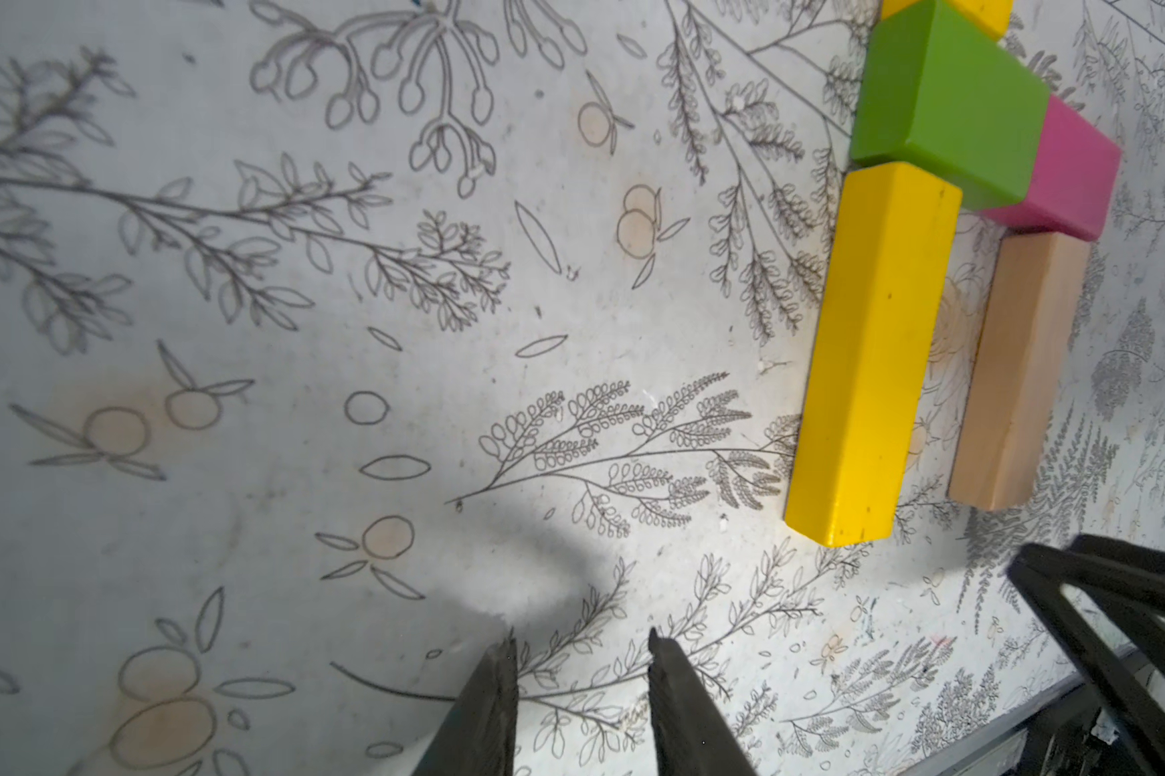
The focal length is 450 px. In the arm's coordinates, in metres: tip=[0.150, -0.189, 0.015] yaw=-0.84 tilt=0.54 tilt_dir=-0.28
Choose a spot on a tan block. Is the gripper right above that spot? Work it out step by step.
Tan block: pixel (1038, 279)
Going straight down, the gripper lands at: (555, 633)
Error right in the image: about 0.168 m
Error up in the image: about 0.075 m
Image right, in the arm's axes = (cos(yaw), sin(yaw)) = (cos(-0.84), sin(-0.84)) = (0.667, -0.745)
Image up, in the arm's axes = (-sin(yaw), cos(yaw)) = (0.745, 0.667)
Move = error right * image right + error up * image up = 0.168 * (0.667, -0.745) + 0.075 * (0.745, 0.667) = (0.168, -0.075) m
New position = tip + move = (0.150, -0.189) + (0.168, -0.075) = (0.318, -0.264) m
Length of the move = sqrt(0.168^2 + (-0.075)^2) = 0.184 m
Lined up (within 0.02 m)? 0.184 >= 0.02, so no
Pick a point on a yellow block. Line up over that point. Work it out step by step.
Yellow block: pixel (899, 207)
Going straight down, the gripper lands at: (555, 633)
Error right in the image: about 0.084 m
Error up in the image: about 0.089 m
Image right, in the arm's axes = (cos(yaw), sin(yaw)) = (cos(-0.84), sin(-0.84)) = (0.667, -0.745)
Image up, in the arm's axes = (-sin(yaw), cos(yaw)) = (0.745, 0.667)
Move = error right * image right + error up * image up = 0.084 * (0.667, -0.745) + 0.089 * (0.745, 0.667) = (0.122, -0.003) m
New position = tip + move = (0.150, -0.189) + (0.122, -0.003) = (0.272, -0.192) m
Length of the move = sqrt(0.122^2 + (-0.003)^2) = 0.122 m
Lined up already (within 0.02 m)? 0.122 >= 0.02, so no
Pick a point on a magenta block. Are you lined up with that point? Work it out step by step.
Magenta block: pixel (1064, 205)
Going straight down, the gripper lands at: (555, 633)
Error right in the image: about 0.170 m
Error up in the image: about 0.096 m
Image right, in the arm's axes = (cos(yaw), sin(yaw)) = (cos(-0.84), sin(-0.84)) = (0.667, -0.745)
Image up, in the arm's axes = (-sin(yaw), cos(yaw)) = (0.745, 0.667)
Move = error right * image right + error up * image up = 0.170 * (0.667, -0.745) + 0.096 * (0.745, 0.667) = (0.185, -0.063) m
New position = tip + move = (0.150, -0.189) + (0.185, -0.063) = (0.335, -0.252) m
Length of the move = sqrt(0.185^2 + (-0.063)^2) = 0.195 m
Lined up (within 0.02 m)? 0.195 >= 0.02, so no
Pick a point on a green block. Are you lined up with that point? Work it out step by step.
Green block: pixel (953, 104)
Going straight down, the gripper lands at: (555, 633)
Error right in the image: about 0.097 m
Error up in the image: about 0.112 m
Image right, in the arm's axes = (cos(yaw), sin(yaw)) = (cos(-0.84), sin(-0.84)) = (0.667, -0.745)
Image up, in the arm's axes = (-sin(yaw), cos(yaw)) = (0.745, 0.667)
Move = error right * image right + error up * image up = 0.097 * (0.667, -0.745) + 0.112 * (0.745, 0.667) = (0.148, 0.002) m
New position = tip + move = (0.150, -0.189) + (0.148, 0.002) = (0.298, -0.187) m
Length of the move = sqrt(0.148^2 + 0.002^2) = 0.148 m
Lined up (within 0.02 m)? 0.148 >= 0.02, so no
